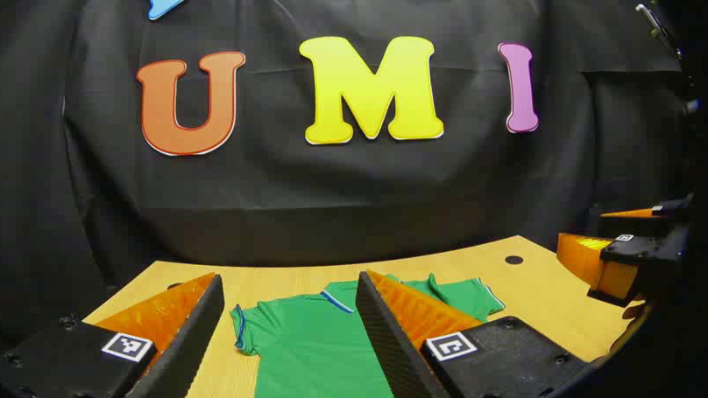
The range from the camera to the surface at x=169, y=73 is 52.5 cm.
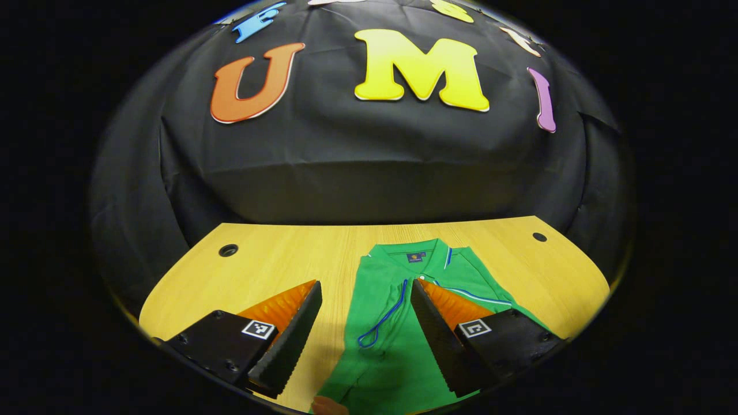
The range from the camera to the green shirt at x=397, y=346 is 15.1 cm.
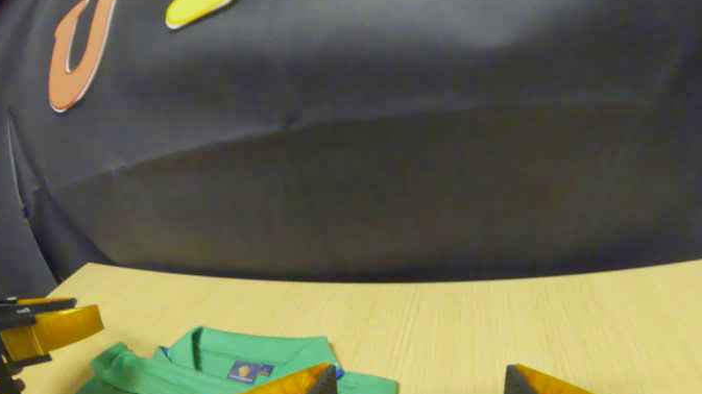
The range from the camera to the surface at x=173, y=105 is 33.6 cm.
